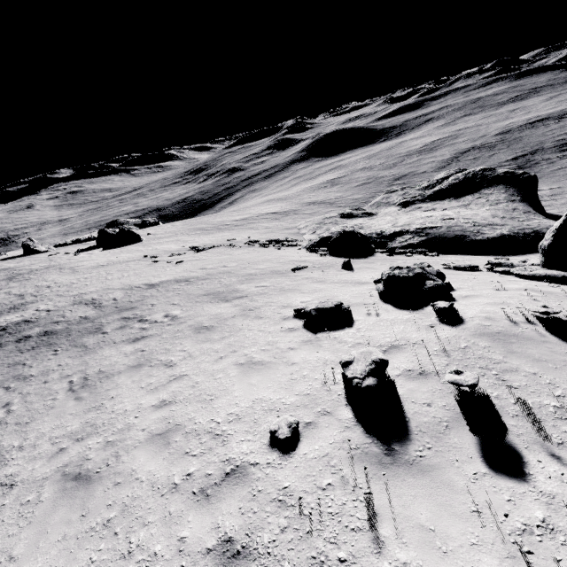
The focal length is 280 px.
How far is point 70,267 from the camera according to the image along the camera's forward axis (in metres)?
26.6

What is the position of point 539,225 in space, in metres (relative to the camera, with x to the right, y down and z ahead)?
(19.41, -4.41, 21.53)

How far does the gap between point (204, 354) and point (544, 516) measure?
799 cm

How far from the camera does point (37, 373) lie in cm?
1047

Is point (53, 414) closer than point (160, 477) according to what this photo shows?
No

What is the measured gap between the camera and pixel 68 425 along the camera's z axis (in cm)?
739

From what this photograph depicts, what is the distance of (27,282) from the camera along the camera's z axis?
78.5ft

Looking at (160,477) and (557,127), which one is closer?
(160,477)

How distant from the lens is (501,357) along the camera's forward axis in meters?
5.62

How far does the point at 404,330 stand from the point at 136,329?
418 inches

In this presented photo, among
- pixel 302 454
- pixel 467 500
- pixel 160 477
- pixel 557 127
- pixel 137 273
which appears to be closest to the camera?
pixel 467 500

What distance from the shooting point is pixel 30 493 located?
555 centimetres

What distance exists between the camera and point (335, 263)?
17.7 metres

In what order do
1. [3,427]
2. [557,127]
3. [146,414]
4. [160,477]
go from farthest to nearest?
[557,127] > [3,427] > [146,414] > [160,477]

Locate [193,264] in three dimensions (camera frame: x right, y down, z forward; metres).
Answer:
(-7.08, -1.50, 22.33)

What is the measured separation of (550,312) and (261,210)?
55.5 m

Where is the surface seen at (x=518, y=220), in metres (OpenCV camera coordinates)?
(19.34, -5.21, 23.31)

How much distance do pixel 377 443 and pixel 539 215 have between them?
30039mm

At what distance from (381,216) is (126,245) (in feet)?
111

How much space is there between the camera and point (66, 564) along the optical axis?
4.04 meters

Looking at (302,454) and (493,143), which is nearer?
(302,454)

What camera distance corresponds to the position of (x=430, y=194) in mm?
36344

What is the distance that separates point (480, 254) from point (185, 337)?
20250mm
